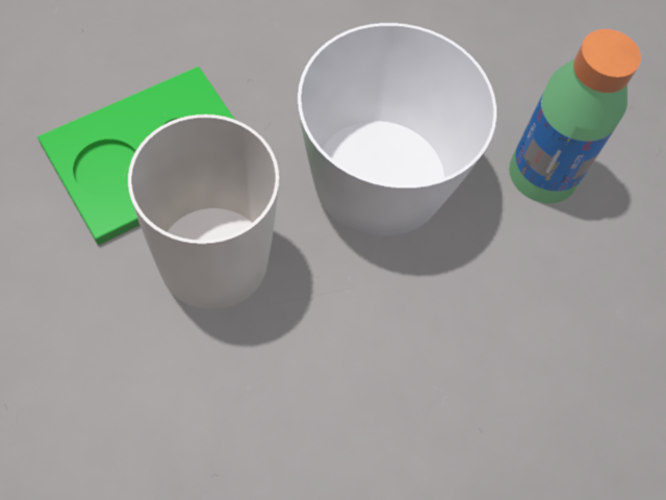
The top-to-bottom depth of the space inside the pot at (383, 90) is 7.5 cm.
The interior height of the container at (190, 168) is 8.5 cm.
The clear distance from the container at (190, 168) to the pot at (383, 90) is 2.5 cm.
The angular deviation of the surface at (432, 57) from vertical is 8 deg.
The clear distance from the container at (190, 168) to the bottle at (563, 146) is 15.3 cm.
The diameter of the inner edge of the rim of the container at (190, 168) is 6.8 cm.
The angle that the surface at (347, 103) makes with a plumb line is 10 deg.
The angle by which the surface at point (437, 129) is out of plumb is 10 deg.
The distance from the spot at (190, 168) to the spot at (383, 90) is 13.1 cm.
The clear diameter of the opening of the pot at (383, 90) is 10.2 cm.
